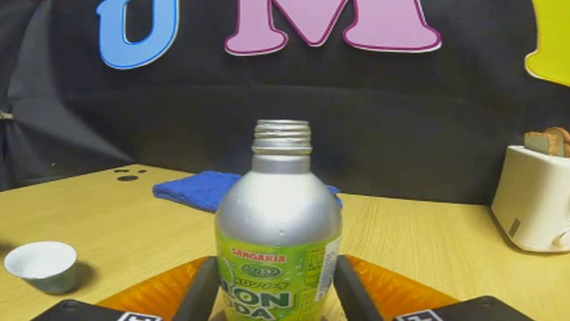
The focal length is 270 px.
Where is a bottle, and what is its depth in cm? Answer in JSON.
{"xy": [278, 249], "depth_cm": 10.9}
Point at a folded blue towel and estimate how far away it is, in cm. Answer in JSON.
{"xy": [199, 188], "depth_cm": 45.6}
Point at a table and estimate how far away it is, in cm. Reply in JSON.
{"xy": [439, 249], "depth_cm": 27.5}
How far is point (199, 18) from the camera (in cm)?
43.2
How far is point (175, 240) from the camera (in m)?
0.311
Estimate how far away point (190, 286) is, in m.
0.110
